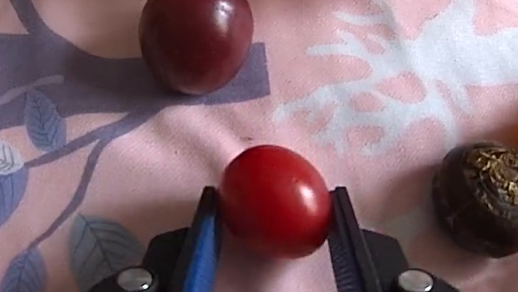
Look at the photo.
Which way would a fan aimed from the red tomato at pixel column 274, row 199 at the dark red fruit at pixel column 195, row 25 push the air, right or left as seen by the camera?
left
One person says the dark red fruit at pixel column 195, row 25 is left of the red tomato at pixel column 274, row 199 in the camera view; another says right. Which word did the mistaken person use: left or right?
right
